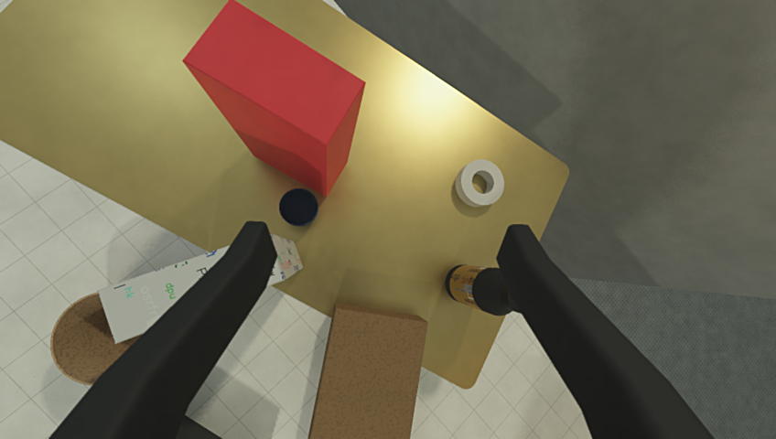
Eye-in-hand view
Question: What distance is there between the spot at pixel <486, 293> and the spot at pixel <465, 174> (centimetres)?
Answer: 16.5 centimetres.

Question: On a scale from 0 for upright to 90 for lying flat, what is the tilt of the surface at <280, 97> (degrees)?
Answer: 90°.

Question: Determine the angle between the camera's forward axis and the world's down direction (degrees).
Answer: 13°.

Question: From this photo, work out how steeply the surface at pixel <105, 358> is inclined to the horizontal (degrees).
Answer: 83°.

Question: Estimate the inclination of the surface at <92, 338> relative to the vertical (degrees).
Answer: 8°.

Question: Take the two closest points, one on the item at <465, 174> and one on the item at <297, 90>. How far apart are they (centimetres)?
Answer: 14.9 centimetres.

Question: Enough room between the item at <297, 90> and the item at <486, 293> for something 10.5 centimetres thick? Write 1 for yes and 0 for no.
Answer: 1

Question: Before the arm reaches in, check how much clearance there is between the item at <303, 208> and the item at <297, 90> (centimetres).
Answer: 0.8 centimetres.

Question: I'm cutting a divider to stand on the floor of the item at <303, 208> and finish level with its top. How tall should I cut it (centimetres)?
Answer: 2.2 centimetres.

